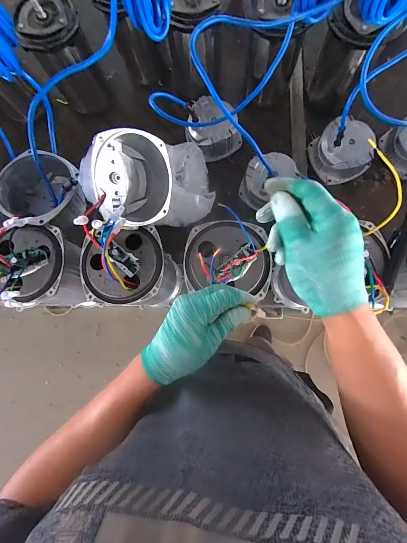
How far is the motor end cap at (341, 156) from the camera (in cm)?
61.9
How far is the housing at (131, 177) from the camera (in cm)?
42.8
